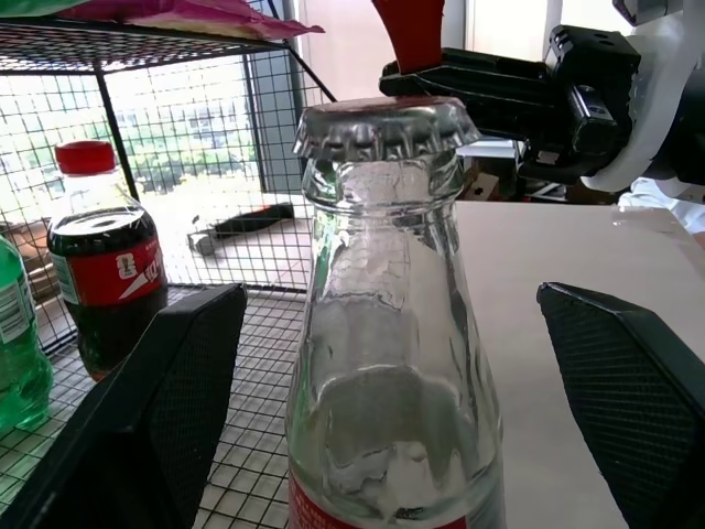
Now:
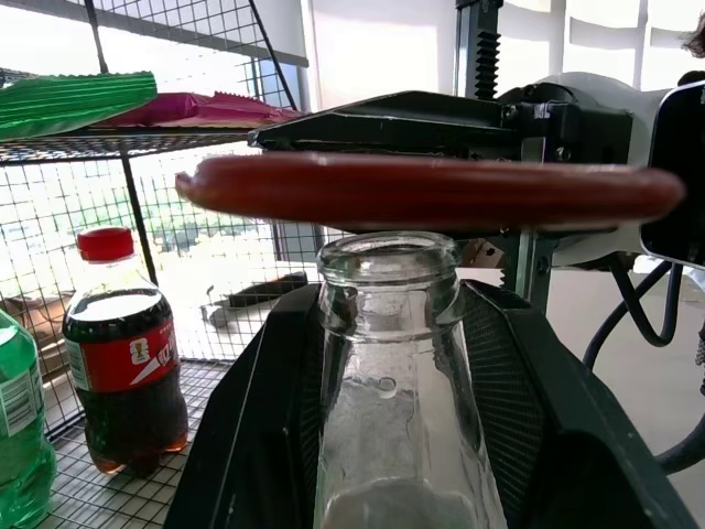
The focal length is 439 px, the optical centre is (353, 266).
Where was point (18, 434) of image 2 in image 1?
[12, 342]
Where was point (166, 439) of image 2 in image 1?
hidden
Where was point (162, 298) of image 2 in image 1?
[147, 214]
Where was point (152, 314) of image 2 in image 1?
[138, 231]
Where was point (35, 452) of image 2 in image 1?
[31, 361]
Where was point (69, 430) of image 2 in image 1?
[63, 347]
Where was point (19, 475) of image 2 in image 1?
[17, 381]
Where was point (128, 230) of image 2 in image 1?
[108, 144]
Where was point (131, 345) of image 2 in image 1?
[118, 259]
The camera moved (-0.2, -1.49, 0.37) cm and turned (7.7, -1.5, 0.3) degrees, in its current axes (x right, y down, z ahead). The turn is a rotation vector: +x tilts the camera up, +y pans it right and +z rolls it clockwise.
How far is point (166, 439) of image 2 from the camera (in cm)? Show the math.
Same point in image 1: hidden, so can't triangulate
Depth by eye ≈ 28.4 cm
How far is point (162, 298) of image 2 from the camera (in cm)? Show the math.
Same point in image 1: (147, 214)
Lens distortion: small
With the camera's turn undone = (147, 214) rotated by (-7.7, 1.5, -0.3) degrees = (162, 275)
Parallax in y = 275 − 298 = -23 px
Pixels from centre = 275 − 266 = 9 px
Depth = (focal length × move down − pixels from centre × move ahead) ÷ parallax = (439 × (-1.49) − 9 × 0.37) ÷ (-23) = (-654.11 − 3.33) ÷ (-23) = -657.44 ÷ (-23) = 28.6 cm
